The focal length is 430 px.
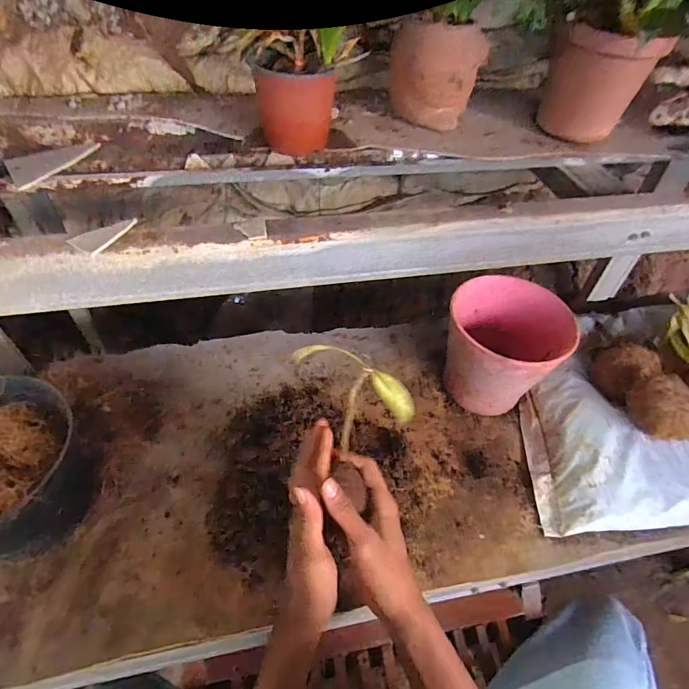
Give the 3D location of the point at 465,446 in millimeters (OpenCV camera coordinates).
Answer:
(163, 138, 579)

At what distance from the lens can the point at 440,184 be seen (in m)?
0.94

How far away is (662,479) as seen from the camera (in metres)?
0.52

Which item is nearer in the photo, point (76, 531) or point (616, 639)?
point (76, 531)

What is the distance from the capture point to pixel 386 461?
54.1 centimetres

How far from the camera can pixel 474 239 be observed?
1.698 ft

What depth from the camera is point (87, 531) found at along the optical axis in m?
0.47

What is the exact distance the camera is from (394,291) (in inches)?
46.01

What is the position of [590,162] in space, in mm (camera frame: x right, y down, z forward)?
(383, -283, 665)

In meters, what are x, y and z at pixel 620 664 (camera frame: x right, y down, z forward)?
(0.346, 0.400, 0.535)

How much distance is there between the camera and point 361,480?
39.7 cm

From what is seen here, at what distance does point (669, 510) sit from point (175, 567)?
1.866 ft

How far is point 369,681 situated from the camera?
0.54 meters

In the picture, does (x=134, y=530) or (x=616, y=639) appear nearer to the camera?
(x=134, y=530)

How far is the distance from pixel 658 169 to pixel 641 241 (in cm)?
46.1

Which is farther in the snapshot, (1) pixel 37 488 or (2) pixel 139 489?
(2) pixel 139 489

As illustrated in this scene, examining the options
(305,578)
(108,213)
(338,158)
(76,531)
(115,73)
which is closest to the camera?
(305,578)

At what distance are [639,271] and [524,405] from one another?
990 mm

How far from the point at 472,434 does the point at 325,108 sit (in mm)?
477

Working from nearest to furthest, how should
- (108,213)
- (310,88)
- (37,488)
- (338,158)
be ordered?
(37,488)
(310,88)
(338,158)
(108,213)

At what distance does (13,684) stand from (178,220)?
793mm

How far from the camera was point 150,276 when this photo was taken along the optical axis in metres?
0.46

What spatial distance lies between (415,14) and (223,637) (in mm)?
789
